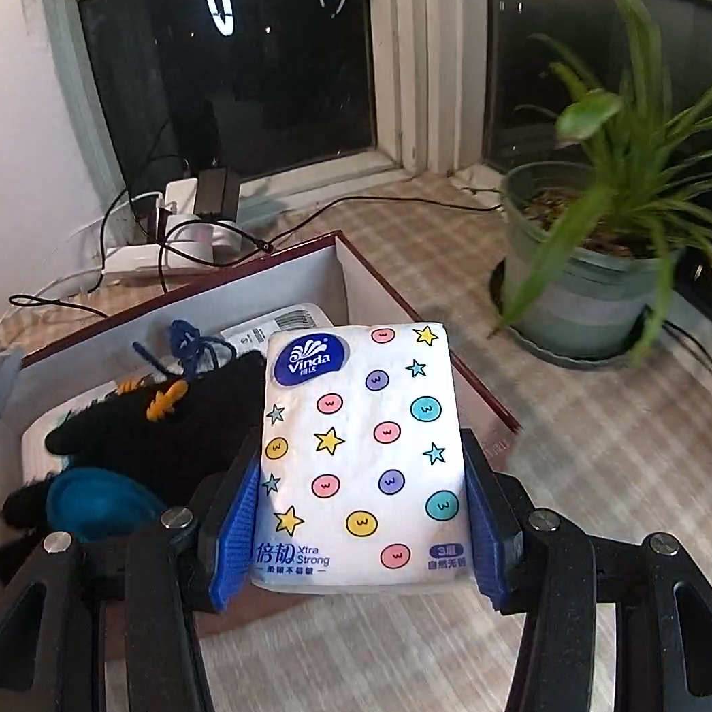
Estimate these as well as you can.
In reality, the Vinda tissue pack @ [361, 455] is 5.0 cm wide.
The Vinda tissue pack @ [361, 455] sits 9.8 cm from the camera.
